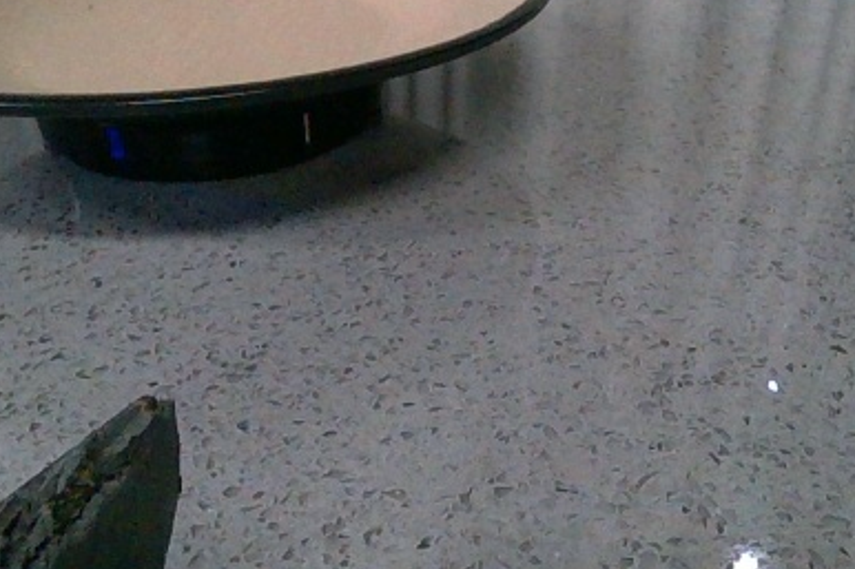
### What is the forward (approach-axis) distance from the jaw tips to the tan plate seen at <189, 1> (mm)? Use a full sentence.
The fingertips would draw level with the tan plate seen at <189, 1> after a forward move of 261 mm.

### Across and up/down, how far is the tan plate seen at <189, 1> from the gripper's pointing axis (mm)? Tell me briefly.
The gripper should go 109 mm left and 24 mm down.

